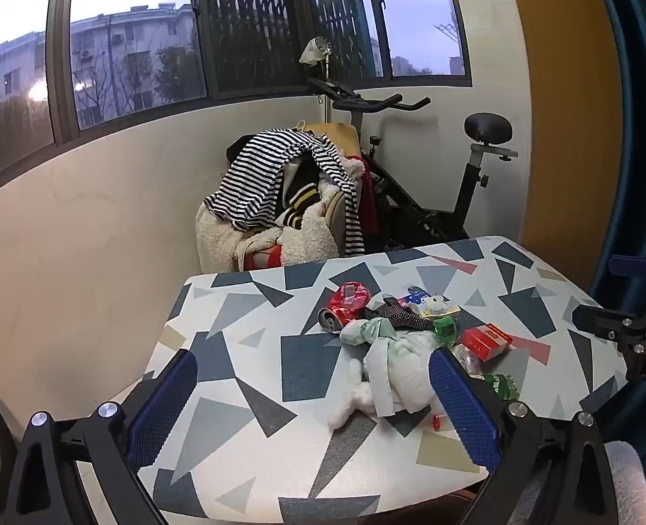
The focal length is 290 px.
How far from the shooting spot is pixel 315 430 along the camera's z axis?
338 millimetres

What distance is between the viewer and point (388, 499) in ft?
0.786

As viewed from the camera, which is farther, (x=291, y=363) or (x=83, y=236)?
(x=83, y=236)

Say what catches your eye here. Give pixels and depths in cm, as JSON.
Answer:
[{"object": "red box", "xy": [486, 341], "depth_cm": 36.9}, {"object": "exercise bike", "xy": [467, 192], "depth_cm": 105.1}, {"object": "crushed red can", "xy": [344, 305], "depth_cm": 51.2}, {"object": "tied white plastic bag", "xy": [398, 368], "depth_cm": 31.9}, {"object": "table", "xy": [238, 405], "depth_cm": 38.0}]

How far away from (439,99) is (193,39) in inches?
49.58

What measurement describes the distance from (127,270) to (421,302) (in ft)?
3.383

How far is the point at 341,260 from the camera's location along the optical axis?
736mm

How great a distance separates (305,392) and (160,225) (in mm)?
931

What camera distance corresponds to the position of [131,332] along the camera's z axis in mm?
976

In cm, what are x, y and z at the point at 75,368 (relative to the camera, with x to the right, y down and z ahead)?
(-100.2, 42.7, 76.8)

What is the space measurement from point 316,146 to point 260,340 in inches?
28.34

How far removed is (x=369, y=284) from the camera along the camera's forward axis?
0.627 m

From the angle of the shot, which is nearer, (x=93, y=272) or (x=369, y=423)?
(x=369, y=423)

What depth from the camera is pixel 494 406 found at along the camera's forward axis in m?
0.070

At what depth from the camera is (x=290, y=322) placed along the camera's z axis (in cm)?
54.5

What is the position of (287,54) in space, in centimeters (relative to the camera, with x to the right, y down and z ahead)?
(-21.1, -132.4, 145.0)

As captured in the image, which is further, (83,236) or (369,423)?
(83,236)

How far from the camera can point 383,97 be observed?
1.336m
